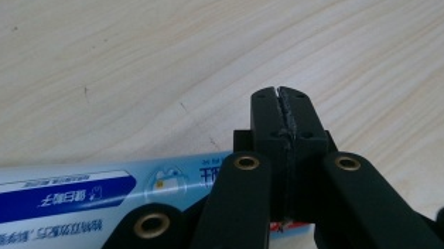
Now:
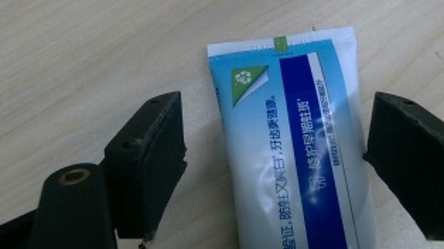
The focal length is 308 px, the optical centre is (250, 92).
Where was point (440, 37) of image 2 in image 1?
[185, 92]
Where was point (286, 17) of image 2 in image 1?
[64, 81]
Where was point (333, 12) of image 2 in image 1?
[104, 76]
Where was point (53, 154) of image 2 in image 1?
out of view
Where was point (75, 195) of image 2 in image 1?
on the gripper
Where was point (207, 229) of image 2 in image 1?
out of view
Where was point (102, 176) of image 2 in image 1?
on the gripper
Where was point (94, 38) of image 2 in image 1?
out of view
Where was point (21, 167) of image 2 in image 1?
out of view
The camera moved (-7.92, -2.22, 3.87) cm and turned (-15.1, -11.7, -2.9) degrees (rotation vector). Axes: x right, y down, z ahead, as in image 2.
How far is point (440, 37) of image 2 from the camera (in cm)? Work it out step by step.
Same point in image 1: (185, 92)
Lens distortion: small
With the camera's turn undone = (185, 92) rotated by (15.1, 11.7, 2.9) degrees = (250, 8)
Disparity in x = 250 - 440 = -190 px
Pixels from centre = 250 - 250 = 0 px
Depth = (focal length * move right - pixels from centre * move ahead) / disparity = (308 * (-7.92) - 0 * 3.87) / (-190) = (-2439.36 - 0) / (-190) = -2439.36 / (-190) = 12.8 cm
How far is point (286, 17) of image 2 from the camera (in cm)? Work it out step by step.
Same point in image 1: (64, 81)
Lens distortion: small
With the camera's turn undone = (64, 81) rotated by (15.1, 11.7, 2.9) degrees = (138, -6)
Disparity in x = 138 - 286 = -148 px
Pixels from centre = 138 - 250 = -112 px
Depth = (focal length * move right - pixels from centre * move ahead) / disparity = (308 * (-7.92) - (-112) * 3.87) / (-148) = (-2439.36 - (-433.44)) / (-148) = -2005.92 / (-148) = 13.6 cm
